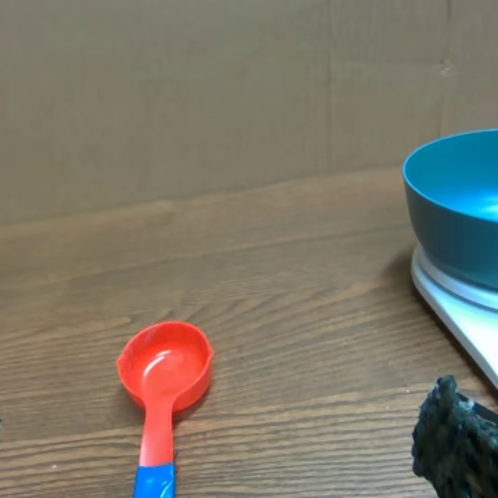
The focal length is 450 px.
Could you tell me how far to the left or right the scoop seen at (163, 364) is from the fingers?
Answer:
3.6 centimeters left
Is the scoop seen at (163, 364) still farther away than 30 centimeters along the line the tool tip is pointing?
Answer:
no
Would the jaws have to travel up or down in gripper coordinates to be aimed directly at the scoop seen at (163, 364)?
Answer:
down
